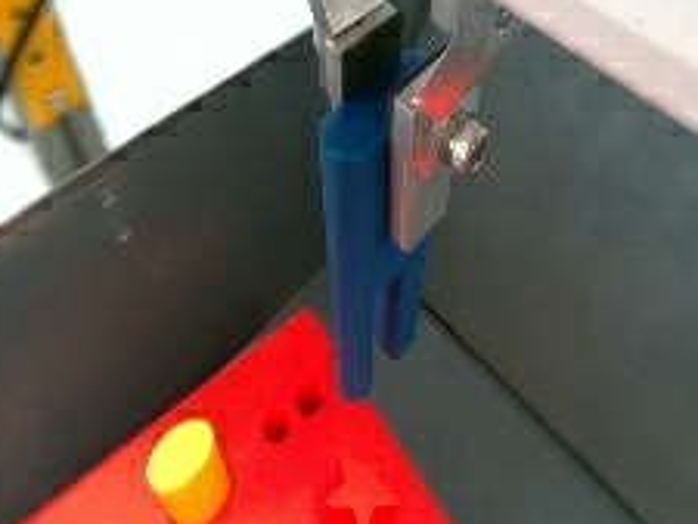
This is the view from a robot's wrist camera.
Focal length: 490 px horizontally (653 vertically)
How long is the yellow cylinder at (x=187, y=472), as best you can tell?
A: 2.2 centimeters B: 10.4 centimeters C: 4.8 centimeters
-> C
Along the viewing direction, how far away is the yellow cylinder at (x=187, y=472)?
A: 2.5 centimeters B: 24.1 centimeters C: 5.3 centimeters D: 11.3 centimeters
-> B
